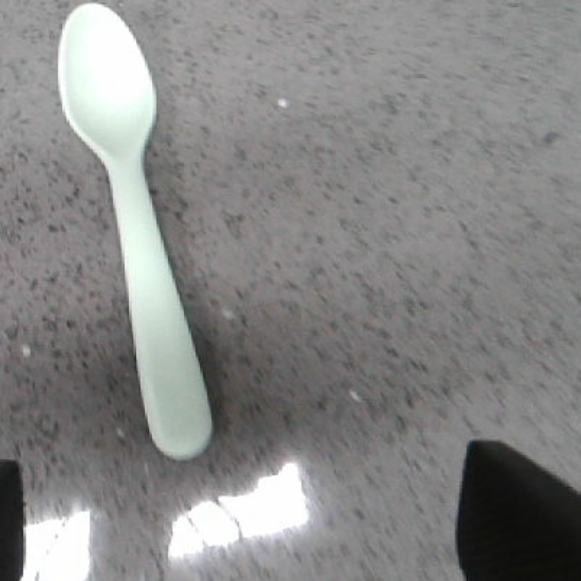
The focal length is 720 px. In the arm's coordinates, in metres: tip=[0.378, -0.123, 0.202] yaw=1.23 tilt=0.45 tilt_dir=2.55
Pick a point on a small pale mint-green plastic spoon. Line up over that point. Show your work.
Small pale mint-green plastic spoon: pixel (105, 80)
Where the gripper would land: (186, 423)
Gap right in the picture ≈ -0.030 m
Gap up in the picture ≈ 0.121 m
Picture right, in the arm's axes = (cos(yaw), sin(yaw)) = (cos(1.23), sin(1.23)) = (0.334, 0.942)
Picture up, in the arm's axes = (-sin(yaw), cos(yaw)) = (-0.942, 0.334)
Move = gap right × picture right + gap up × picture up = -0.030 × (0.334, 0.942) + 0.121 × (-0.942, 0.334) = (-0.124, 0.012) m
Goal = tip + move = (0.378, -0.123) + (-0.124, 0.012) = (0.254, -0.111) m
Distance to move = √((-0.124)² + 0.012²) = 0.125 m
Lined up before moving (within 0.02 m)? 0.125 ≥ 0.02, so no
